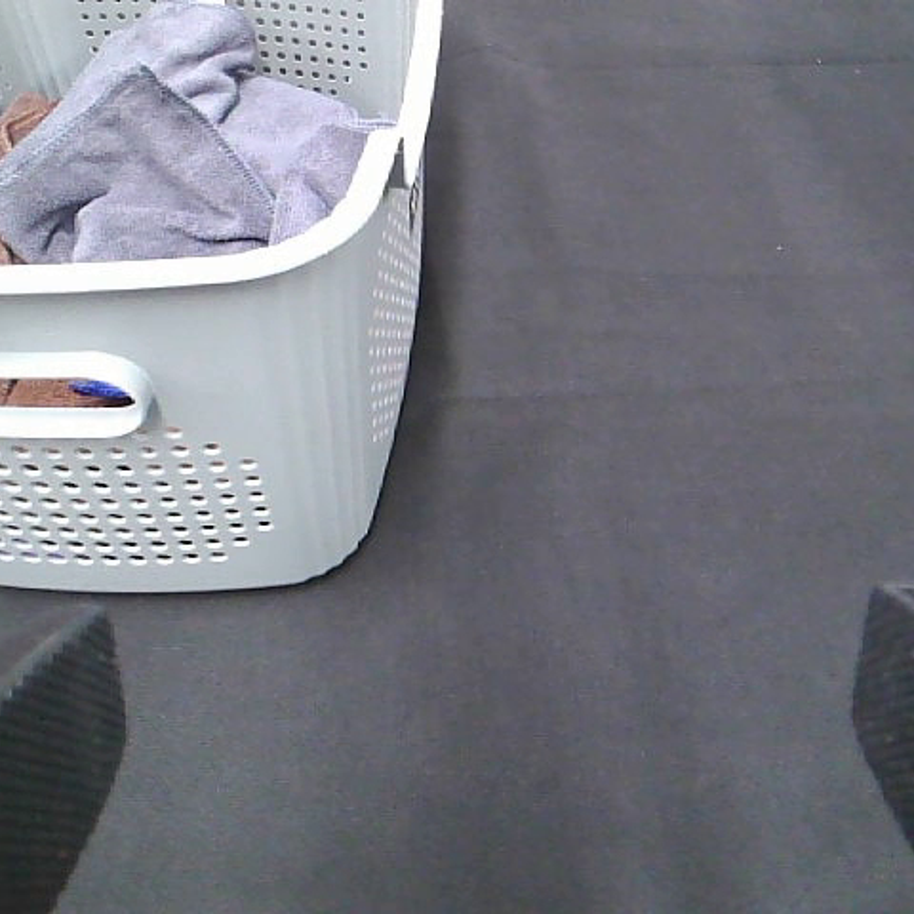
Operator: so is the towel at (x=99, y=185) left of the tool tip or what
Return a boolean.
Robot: true
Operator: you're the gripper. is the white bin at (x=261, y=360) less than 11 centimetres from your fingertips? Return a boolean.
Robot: false
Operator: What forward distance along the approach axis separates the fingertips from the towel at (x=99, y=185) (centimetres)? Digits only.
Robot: 35.8
